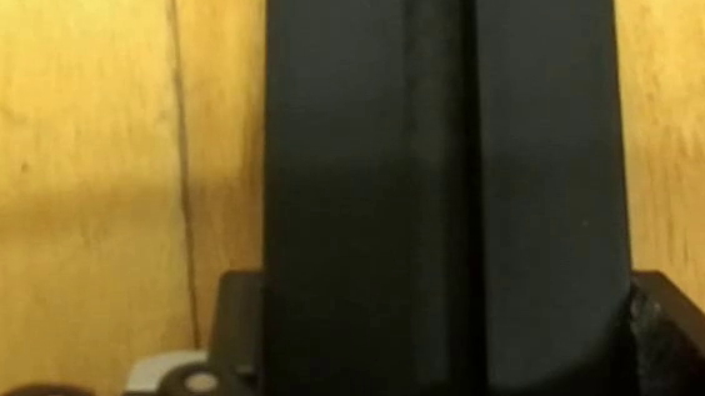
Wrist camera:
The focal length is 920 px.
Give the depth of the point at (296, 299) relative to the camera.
The depth is 155 mm.
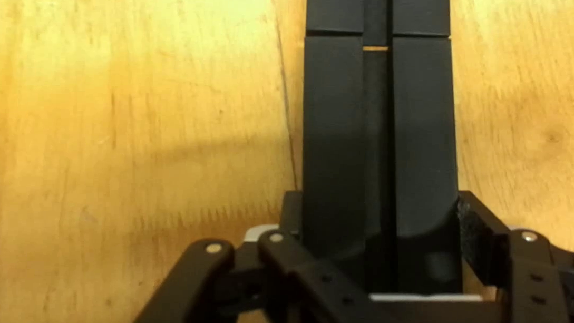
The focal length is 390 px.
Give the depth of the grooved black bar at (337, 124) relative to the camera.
The depth is 157 mm.
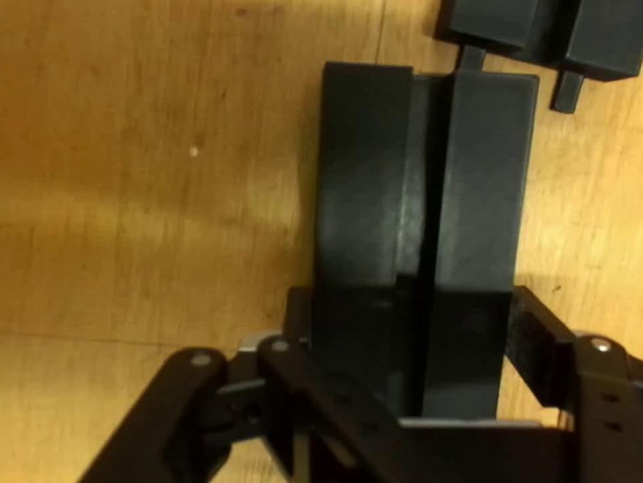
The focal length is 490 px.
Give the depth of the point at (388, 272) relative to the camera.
The depth is 152 mm.
